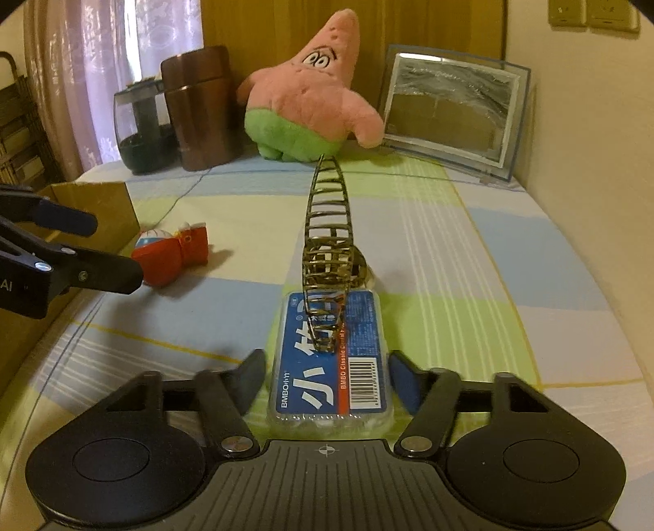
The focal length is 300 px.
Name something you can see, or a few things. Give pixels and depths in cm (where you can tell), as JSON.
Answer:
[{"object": "blue label", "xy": [333, 360], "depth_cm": 14.0}, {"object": "metal ladder-shaped ornament", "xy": [329, 241]}]

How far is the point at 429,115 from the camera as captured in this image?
0.371 meters

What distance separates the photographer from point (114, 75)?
1.016m

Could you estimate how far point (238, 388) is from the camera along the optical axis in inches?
3.73

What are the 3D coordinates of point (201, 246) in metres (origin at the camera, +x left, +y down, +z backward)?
(0.101, -0.029, -0.234)

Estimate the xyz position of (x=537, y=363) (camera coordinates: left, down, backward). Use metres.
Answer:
(-0.138, 0.053, -0.159)

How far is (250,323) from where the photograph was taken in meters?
0.198

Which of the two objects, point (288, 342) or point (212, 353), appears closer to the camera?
point (288, 342)

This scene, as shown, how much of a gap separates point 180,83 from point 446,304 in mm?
451

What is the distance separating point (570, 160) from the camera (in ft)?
0.795

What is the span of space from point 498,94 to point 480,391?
1.320 feet

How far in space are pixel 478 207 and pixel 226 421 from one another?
1.081 feet

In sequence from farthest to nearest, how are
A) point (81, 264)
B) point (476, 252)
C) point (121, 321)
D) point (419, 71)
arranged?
point (419, 71)
point (476, 252)
point (121, 321)
point (81, 264)

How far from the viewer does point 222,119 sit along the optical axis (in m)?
0.395

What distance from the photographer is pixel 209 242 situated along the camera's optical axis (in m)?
0.274

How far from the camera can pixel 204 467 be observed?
0.158 feet

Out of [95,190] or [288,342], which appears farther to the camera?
[95,190]

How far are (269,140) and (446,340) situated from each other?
0.343 metres
